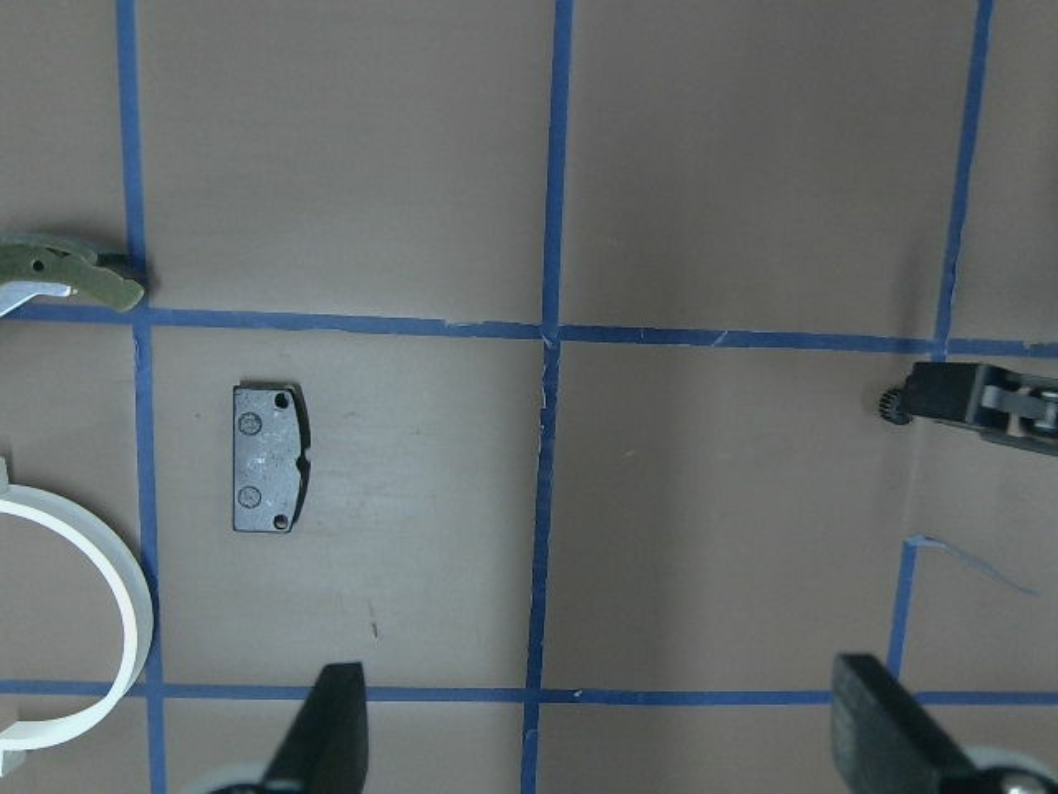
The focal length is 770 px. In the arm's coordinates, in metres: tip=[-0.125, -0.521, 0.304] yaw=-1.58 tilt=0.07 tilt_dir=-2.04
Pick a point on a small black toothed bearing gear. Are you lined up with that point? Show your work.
Small black toothed bearing gear: pixel (890, 406)
Going straight down, the gripper lands at: (526, 421)
Offset right in the picture ≈ 0.226 m
Offset up in the picture ≈ 0.004 m
Picture right, in the arm's axes = (cos(yaw), sin(yaw)) = (cos(-1.58), sin(-1.58)) = (-0.009, -1.000)
Picture up, in the arm's axes = (-sin(yaw), cos(yaw)) = (1.000, -0.009)
Move = offset right · picture right + offset up · picture up = 0.226 · (-0.009, -1.000) + 0.004 · (1.000, -0.009) = (0.002, -0.226) m
Goal = tip + move = (-0.125, -0.521) + (0.002, -0.226) = (-0.123, -0.747) m
Distance to move = √(0.002² + (-0.226)²) = 0.226 m
Lined up (within 0.02 m)? 0.226 ≥ 0.02, so no
